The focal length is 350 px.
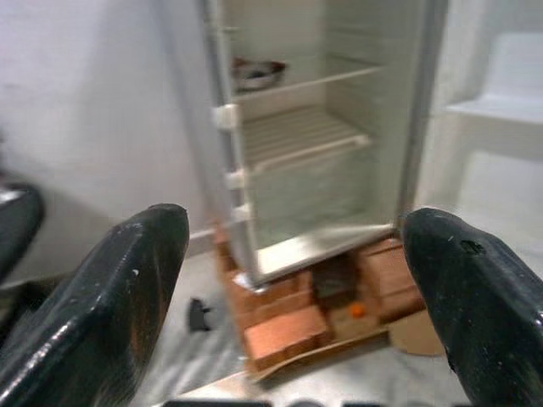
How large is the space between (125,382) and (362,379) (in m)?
0.900

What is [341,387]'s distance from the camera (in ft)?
2.721

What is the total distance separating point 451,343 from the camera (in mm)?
76

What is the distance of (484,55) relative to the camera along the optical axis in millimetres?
592

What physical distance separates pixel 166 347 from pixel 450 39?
96.8 centimetres

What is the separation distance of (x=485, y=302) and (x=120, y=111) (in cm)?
100.7

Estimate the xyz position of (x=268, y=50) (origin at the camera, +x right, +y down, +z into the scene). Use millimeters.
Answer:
(-14, -406, 902)

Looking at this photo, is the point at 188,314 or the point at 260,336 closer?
the point at 260,336

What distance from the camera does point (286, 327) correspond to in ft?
2.940

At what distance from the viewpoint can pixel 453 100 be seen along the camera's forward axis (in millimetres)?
622

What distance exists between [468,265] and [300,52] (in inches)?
38.01

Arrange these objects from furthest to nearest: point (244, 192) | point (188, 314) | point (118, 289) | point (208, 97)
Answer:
point (188, 314) > point (244, 192) > point (208, 97) > point (118, 289)

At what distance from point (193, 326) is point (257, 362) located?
0.248m

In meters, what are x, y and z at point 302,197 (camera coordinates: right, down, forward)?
(0.072, -0.019, 0.872)

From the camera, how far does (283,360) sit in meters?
0.864

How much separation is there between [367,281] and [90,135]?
2.771 feet

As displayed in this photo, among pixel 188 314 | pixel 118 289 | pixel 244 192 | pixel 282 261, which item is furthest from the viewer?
pixel 188 314

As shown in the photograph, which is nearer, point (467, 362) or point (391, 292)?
point (467, 362)

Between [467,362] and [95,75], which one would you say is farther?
[95,75]

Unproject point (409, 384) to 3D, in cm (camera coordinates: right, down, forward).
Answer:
(32.4, 42.9, 82.1)

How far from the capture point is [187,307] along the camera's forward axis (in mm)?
1053

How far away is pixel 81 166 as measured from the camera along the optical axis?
0.957 metres

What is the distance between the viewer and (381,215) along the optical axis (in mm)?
940
